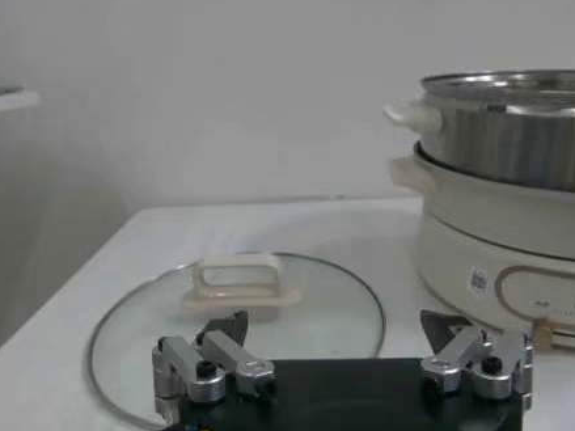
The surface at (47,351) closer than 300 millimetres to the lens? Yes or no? no
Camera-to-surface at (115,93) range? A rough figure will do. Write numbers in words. seven hundred twenty-four millimetres
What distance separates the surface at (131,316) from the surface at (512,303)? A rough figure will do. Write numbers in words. three hundred seventy-one millimetres
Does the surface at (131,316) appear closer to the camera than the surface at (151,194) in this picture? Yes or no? yes
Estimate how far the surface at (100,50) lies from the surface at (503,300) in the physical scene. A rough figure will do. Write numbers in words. six hundred eighty millimetres
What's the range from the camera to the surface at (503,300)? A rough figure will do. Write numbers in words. three hundred sixty-five millimetres
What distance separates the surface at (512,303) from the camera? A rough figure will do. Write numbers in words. three hundred sixty millimetres
